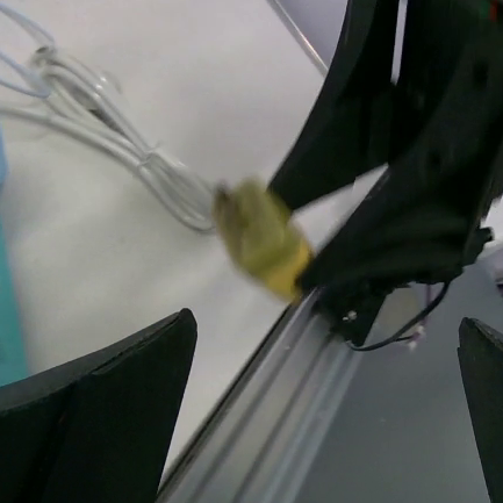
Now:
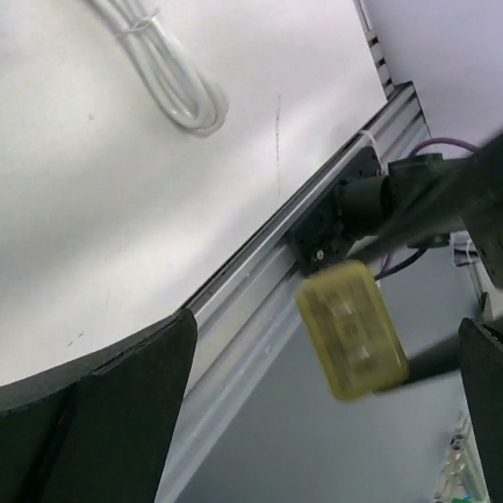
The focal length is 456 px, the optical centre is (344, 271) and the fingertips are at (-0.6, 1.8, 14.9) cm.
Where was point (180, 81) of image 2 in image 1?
[188, 192]
